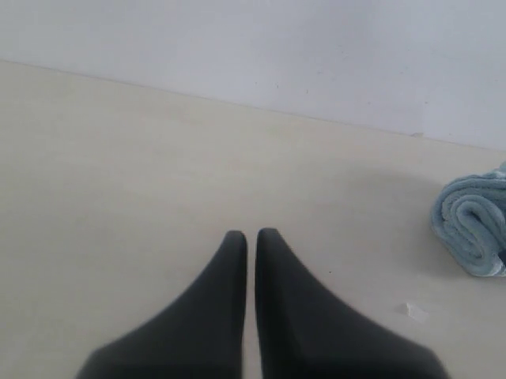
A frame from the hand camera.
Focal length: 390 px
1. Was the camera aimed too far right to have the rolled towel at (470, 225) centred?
no
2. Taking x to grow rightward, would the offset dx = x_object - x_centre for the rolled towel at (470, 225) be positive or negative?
positive
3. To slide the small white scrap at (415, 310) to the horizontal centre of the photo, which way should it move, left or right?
left
